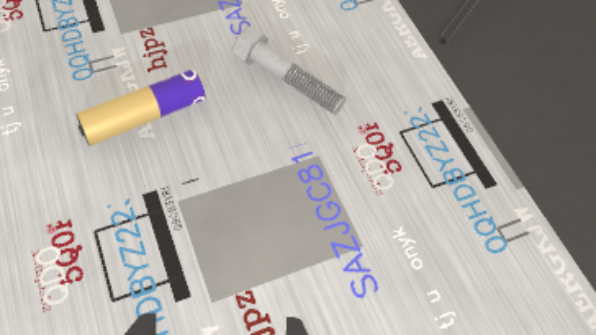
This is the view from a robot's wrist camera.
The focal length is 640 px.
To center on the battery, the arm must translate left.
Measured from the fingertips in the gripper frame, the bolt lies 13 mm right, 4 mm up and 234 mm forward.
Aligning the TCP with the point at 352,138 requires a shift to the right.
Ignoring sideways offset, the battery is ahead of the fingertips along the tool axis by 205 mm.
